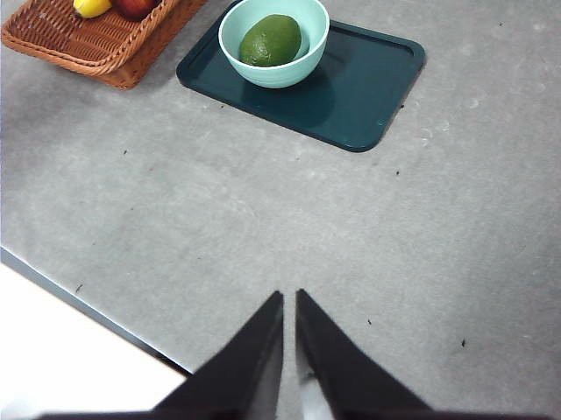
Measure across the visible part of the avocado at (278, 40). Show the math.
Real span: about 6.4 cm
Opposite edges: (242, 40), (301, 40)
Apparent span = 301 - 242 = 59 px
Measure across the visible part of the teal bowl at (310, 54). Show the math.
Real span: about 11.1 cm
Opposite edges: (219, 44), (325, 44)
Apparent span = 325 - 219 = 106 px
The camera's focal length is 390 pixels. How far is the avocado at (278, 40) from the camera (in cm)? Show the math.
Distance from the camera = focal length * real span / apparent span = 390 * 6.4 / 59 = 42.3 cm
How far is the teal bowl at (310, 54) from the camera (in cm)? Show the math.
Distance from the camera = focal length * real span / apparent span = 390 * 11.1 / 106 = 40.8 cm
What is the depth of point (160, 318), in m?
0.359
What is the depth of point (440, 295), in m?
0.338
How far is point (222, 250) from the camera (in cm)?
38.1
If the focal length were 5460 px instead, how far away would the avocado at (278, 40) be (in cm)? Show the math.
Distance from the camera = focal length * real span / apparent span = 5460 * 6.4 / 59 = 592.3 cm
